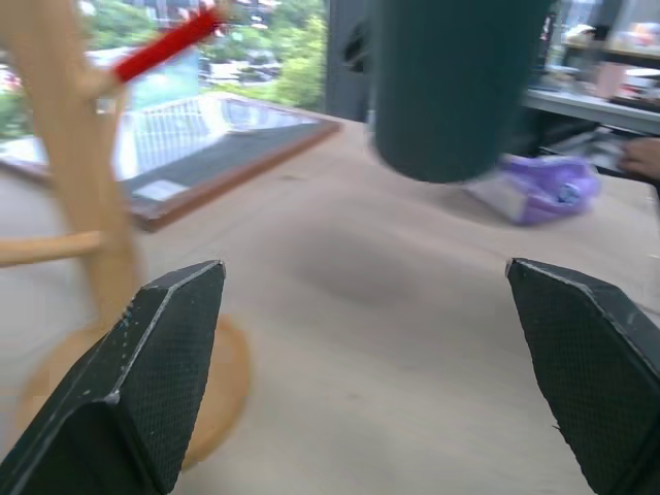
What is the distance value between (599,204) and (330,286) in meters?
0.335

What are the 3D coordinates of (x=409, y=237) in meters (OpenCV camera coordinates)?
(0.073, -0.011, 0.379)

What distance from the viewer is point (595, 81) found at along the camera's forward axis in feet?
3.431

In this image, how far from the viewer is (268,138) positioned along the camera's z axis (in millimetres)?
554

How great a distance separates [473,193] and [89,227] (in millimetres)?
388

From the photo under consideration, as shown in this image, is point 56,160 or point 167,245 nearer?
point 56,160

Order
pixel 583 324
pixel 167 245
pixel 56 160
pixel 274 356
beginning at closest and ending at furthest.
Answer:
pixel 583 324 → pixel 56 160 → pixel 274 356 → pixel 167 245

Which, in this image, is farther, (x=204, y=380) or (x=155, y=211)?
(x=155, y=211)

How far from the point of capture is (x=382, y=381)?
0.790 feet

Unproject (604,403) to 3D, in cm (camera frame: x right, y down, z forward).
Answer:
(4.5, 2.5, 6.6)

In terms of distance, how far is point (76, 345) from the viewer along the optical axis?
243 millimetres

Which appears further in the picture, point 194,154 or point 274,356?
point 194,154

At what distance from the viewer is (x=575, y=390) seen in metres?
0.073

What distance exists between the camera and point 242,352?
0.808 ft

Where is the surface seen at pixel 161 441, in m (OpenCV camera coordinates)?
(-0.028, 0.031, 0.066)

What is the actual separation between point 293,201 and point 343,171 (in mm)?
102

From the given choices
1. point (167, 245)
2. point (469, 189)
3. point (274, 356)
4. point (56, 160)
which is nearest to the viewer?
point (56, 160)

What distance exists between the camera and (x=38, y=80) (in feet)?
0.430

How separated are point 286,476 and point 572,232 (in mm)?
353

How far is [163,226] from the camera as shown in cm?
37.9

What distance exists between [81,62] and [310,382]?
189mm

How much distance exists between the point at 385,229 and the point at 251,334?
17.8 cm

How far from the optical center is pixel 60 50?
0.433ft
